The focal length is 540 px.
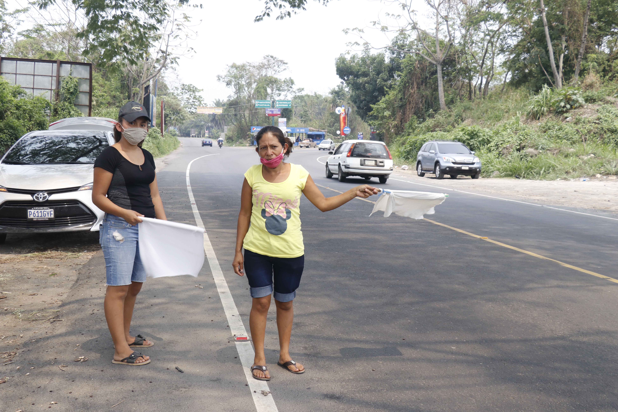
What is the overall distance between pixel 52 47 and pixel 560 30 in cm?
3780

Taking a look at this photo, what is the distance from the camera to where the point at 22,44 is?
45500 mm

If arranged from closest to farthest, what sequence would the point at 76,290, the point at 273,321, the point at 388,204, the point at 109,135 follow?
the point at 388,204, the point at 273,321, the point at 76,290, the point at 109,135

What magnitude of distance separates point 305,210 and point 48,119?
13.2 meters

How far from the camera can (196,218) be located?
35.5ft

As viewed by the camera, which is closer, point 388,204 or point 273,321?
point 388,204

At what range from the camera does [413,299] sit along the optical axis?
18.6ft

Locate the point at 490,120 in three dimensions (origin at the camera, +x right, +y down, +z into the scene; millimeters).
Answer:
(10715, -5049, 31859)

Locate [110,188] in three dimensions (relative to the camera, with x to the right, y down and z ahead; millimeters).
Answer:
(-1432, -124, 3889)

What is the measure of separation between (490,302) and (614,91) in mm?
24852

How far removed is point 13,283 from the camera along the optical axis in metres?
6.12

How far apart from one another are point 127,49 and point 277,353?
1529 cm

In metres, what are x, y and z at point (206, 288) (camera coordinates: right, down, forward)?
(-1.15, 0.92, 6.03)

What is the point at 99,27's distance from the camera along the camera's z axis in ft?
52.4

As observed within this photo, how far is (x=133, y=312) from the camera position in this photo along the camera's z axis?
5.19 meters

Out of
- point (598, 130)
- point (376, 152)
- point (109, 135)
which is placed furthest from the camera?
point (598, 130)

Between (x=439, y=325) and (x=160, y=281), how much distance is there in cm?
328

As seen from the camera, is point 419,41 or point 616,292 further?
point 419,41

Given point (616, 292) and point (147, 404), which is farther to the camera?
point (616, 292)

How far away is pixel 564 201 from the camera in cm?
1484

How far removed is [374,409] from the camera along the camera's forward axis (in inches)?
132

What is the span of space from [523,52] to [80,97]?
25784 millimetres

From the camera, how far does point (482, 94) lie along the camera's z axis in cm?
4094
